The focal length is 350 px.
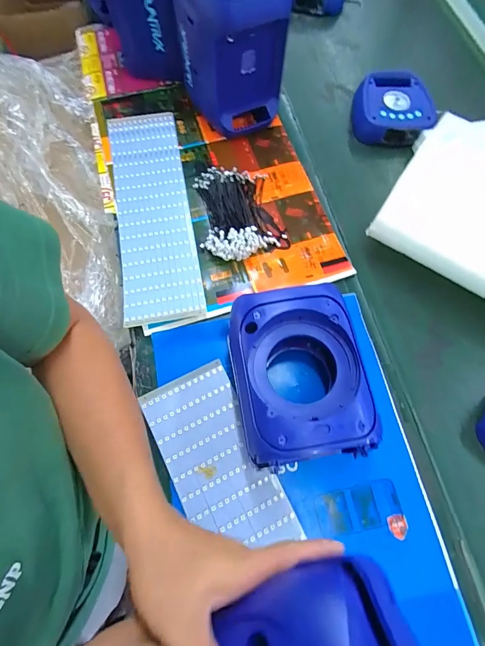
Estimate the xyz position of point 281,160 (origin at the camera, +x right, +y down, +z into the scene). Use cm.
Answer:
(7.6, -31.9, 68.0)

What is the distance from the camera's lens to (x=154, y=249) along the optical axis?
1.994ft

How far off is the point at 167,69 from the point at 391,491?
92.2 centimetres

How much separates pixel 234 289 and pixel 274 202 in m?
0.191

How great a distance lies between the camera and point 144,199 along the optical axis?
0.638 m

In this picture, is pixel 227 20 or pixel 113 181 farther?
pixel 113 181

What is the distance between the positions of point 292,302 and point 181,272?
217 millimetres

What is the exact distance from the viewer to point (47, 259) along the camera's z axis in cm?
28.5

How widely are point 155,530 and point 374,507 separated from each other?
35.5 cm

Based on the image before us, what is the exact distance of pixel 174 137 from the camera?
0.680 meters

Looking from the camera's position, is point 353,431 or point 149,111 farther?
point 149,111

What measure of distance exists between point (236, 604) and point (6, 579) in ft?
0.529

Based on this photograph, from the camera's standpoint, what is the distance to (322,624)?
190mm

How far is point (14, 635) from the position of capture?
0.251 metres

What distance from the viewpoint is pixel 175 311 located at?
0.552 m

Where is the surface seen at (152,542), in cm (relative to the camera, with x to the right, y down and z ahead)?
(-6.1, 14.9, 23.5)

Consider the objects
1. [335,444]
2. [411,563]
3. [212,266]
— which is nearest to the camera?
[335,444]

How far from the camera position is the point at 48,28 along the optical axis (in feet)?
3.768

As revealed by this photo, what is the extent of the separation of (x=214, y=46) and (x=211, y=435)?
0.597m

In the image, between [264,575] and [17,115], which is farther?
[17,115]

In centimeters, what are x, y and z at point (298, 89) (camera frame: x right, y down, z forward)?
(14.9, -61.9, 91.9)

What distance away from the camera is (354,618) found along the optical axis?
0.190 metres

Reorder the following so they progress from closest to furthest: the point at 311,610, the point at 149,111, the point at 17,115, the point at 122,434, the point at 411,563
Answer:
the point at 311,610 < the point at 122,434 < the point at 411,563 < the point at 149,111 < the point at 17,115
